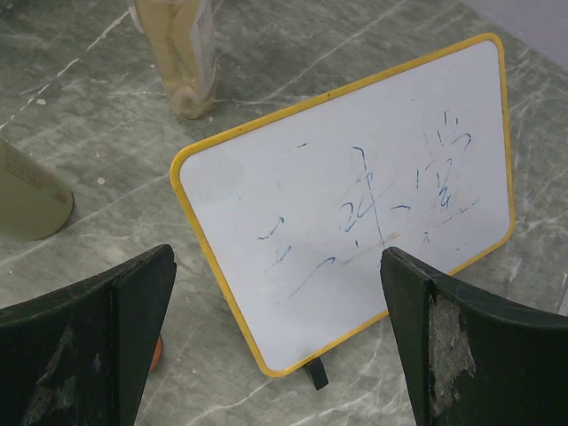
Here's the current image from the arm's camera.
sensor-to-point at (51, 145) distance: 14.0 in
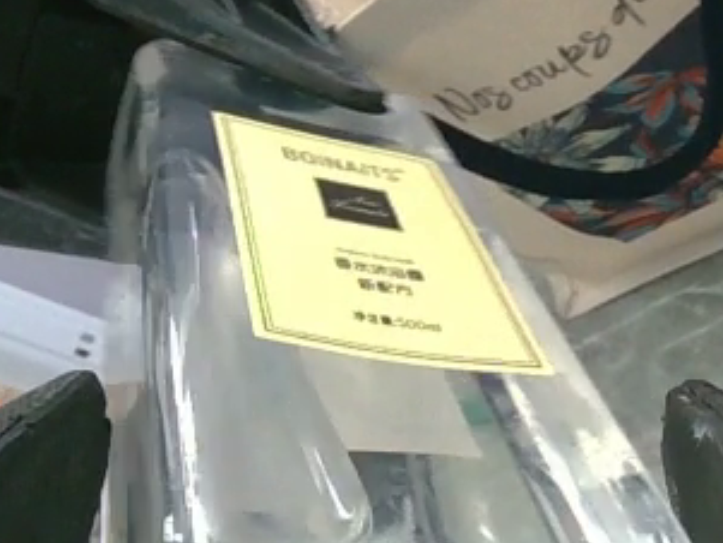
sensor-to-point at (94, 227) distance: 9.3 in
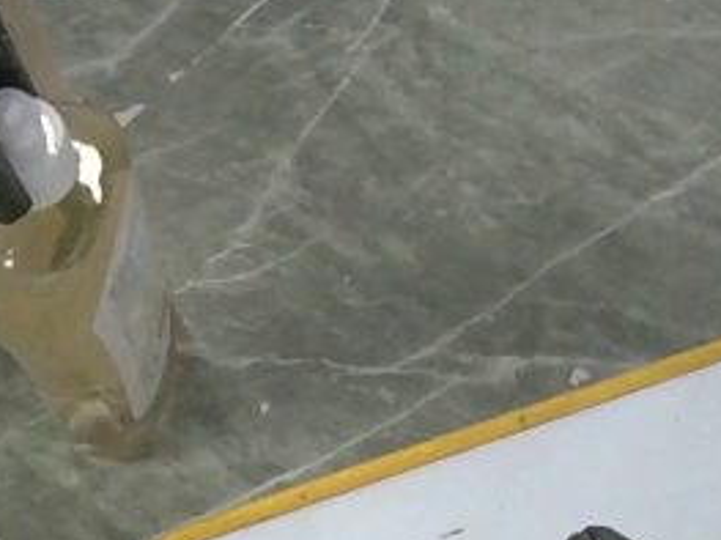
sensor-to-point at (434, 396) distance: 18.9 in
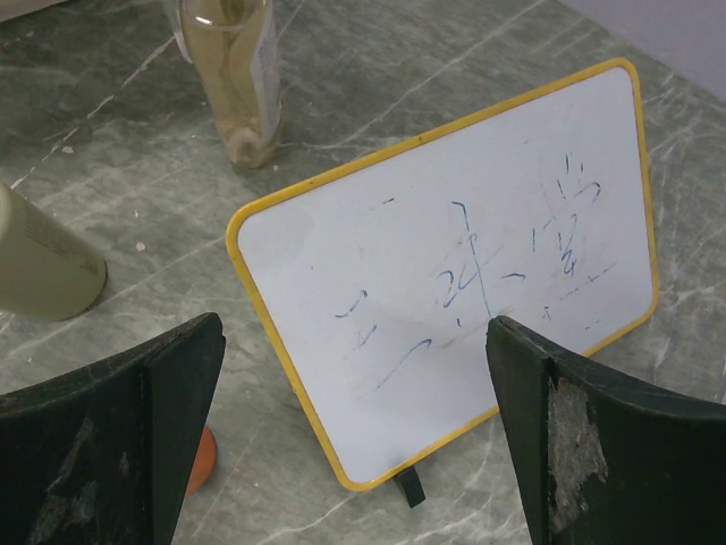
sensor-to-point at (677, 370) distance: 15.4 in
